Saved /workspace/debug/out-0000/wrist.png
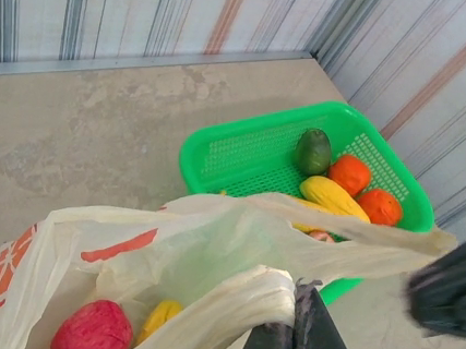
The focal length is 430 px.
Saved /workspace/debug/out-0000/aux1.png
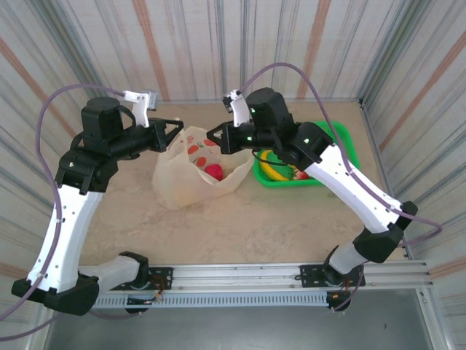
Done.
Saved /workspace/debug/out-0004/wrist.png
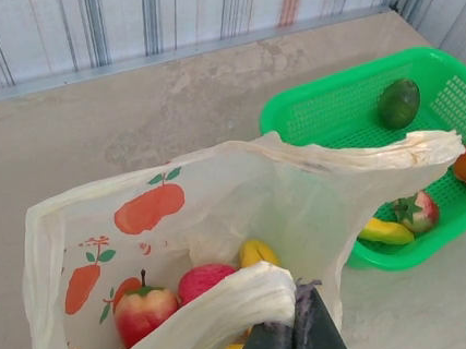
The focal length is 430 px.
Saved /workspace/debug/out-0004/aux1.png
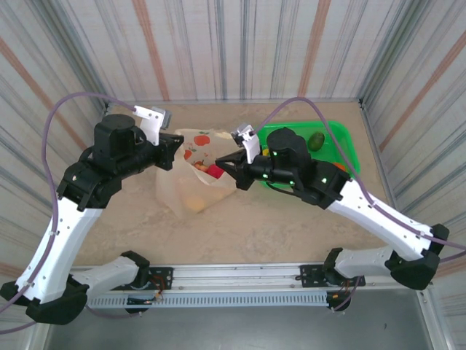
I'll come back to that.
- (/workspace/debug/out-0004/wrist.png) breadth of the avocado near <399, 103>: 64 millimeters
